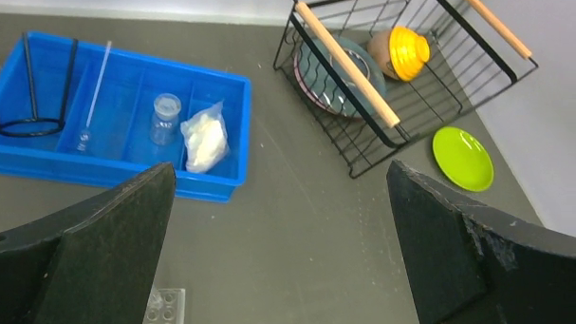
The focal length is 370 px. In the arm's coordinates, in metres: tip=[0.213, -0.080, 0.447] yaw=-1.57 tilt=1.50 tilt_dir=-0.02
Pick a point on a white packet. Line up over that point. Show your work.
White packet: pixel (203, 131)
Spot straight below the gripper: (180, 316)
Offset right in the picture ≈ -0.010 m (measured parallel to the ground, though from here the point appears right of the landing spot)
Offset up in the picture ≈ 0.246 m
Picture right, in the arm's axes = (cos(yaw), sin(yaw)) = (cos(-1.57), sin(-1.57)) = (0.001, -1.000)
Picture up, in the arm's axes = (-sin(yaw), cos(yaw)) = (1.000, 0.001)
Move = offset right × picture right + offset up × picture up = -0.010 × (0.001, -1.000) + 0.246 × (1.000, 0.001) = (0.246, 0.010) m
Goal = tip + move = (0.213, -0.080) + (0.246, 0.010) = (0.459, -0.070) m
Distance to move = √(0.246² + 0.010²) = 0.246 m
Lined up to begin with (within 0.02 m)? 0.246 ≥ 0.02, so no
